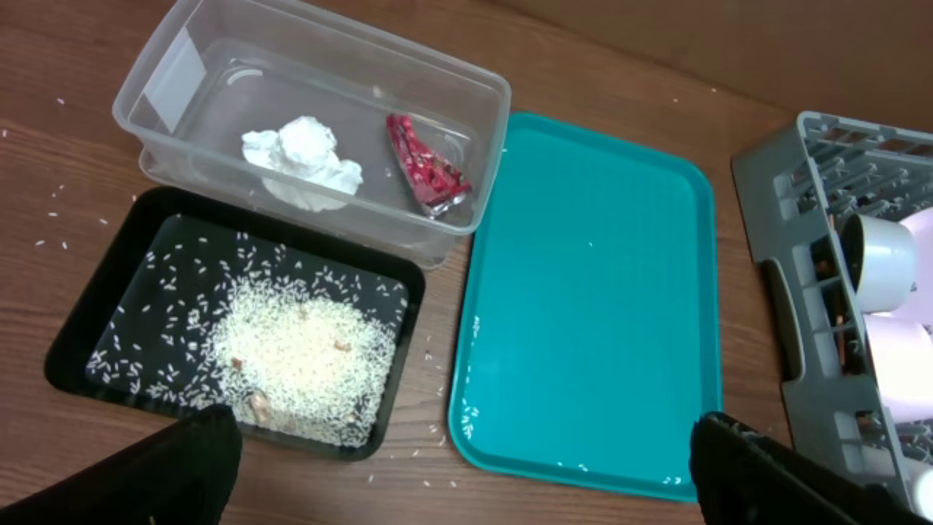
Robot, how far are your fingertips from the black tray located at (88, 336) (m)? ~0.432 m.
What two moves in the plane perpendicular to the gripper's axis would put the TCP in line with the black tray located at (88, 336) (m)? Left by 0.316 m, then down by 0.153 m.
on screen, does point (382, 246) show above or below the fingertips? Above.
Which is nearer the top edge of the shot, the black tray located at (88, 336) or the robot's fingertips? The black tray located at (88, 336).
